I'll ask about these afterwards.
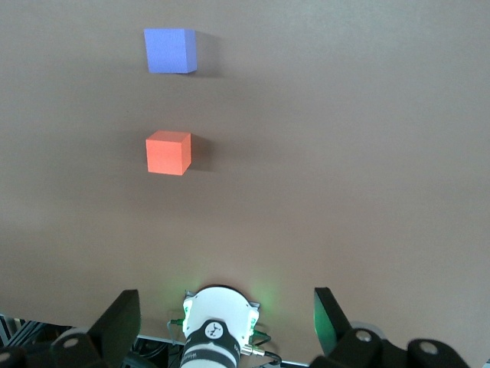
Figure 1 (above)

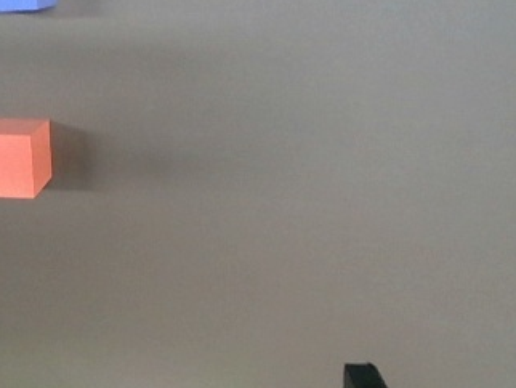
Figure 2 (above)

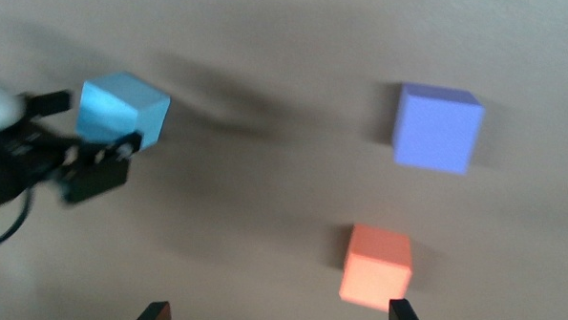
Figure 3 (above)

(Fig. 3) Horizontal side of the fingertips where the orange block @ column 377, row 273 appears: right
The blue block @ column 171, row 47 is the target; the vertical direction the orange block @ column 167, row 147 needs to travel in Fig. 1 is up.
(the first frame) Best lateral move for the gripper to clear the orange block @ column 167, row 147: right.
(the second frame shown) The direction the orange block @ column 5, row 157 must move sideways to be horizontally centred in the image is right.
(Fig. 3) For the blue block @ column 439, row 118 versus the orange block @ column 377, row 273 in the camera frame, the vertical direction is up.
